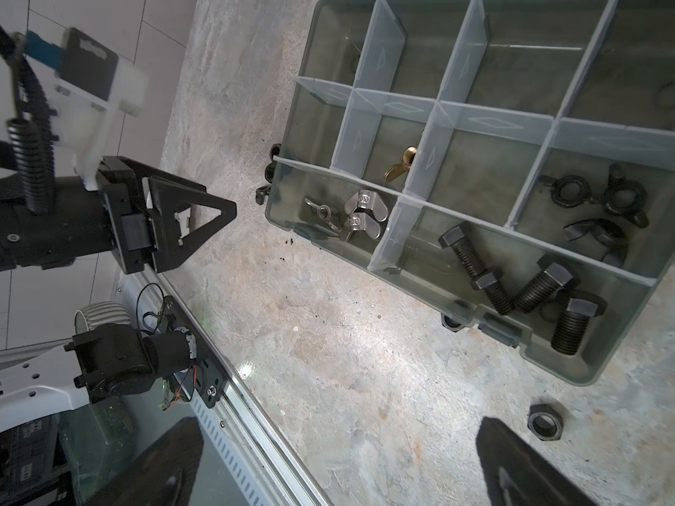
<question>Guess how far the surface at (97, 107) is from the lens. (Unit: centimeters) Number only.</question>
<answer>18.6</answer>
<question>In the actual world, the surface at (70, 87) is how far from the surface at (317, 364), in centimeters? Number only.</question>
<answer>30.1</answer>
<question>Please report the distance between the lens and the surface at (203, 170). (Unit: centimeters) Number only.</question>
<answer>46.2</answer>
<question>Which object lies further away from the lens, the surface at (317, 364) or the surface at (438, 240)?</question>
<answer>surface at (317, 364)</answer>
<question>Say the depth of the surface at (70, 87). (Unit: centimeters) Number only.</question>
<answer>17.6</answer>
<question>Find the distance between the surface at (425, 422) and the camera. (Unit: centimeters) Number only.</question>
<answer>26.0</answer>
